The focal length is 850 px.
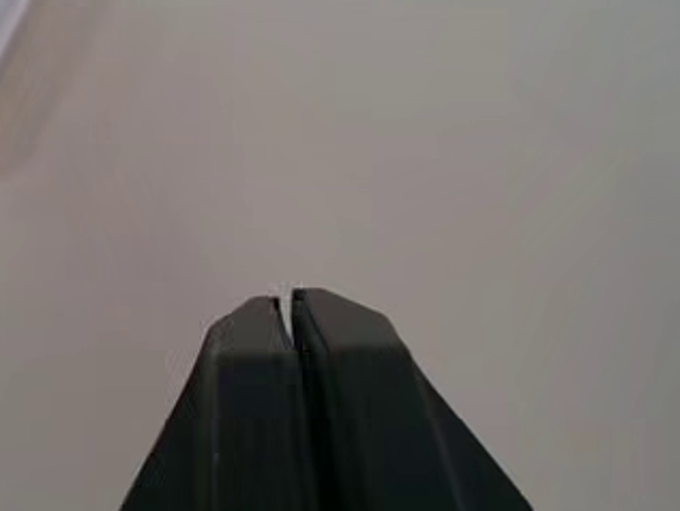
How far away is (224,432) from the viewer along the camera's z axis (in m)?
0.07

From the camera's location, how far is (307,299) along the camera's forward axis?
0.293 ft

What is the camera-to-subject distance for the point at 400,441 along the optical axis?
6.7 centimetres

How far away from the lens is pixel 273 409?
7.0cm

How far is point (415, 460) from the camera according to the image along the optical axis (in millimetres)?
65

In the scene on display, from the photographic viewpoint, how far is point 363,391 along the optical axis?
0.07 metres

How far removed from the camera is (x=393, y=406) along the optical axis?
0.07 m

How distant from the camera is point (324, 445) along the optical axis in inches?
2.67

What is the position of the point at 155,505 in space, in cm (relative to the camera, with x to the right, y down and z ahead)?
(-1.4, 1.9, 6.4)

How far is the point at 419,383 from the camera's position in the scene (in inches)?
2.89
